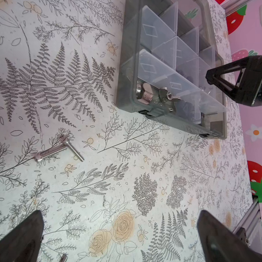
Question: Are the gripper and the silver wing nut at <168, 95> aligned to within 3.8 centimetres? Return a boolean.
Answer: False

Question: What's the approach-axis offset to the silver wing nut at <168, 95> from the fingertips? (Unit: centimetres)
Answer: 23.8 centimetres.

